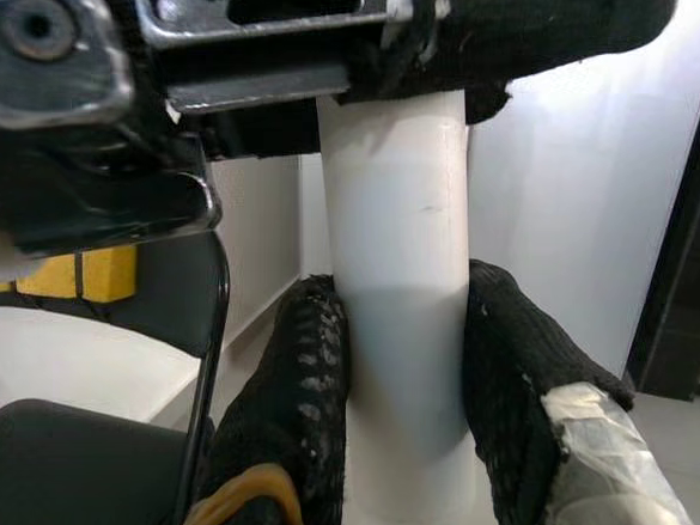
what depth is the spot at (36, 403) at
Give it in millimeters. 777 mm
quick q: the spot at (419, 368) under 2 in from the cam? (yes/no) no
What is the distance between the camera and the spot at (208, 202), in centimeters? 7 cm
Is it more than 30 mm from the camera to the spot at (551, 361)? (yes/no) yes
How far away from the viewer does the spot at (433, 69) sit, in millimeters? 62 mm
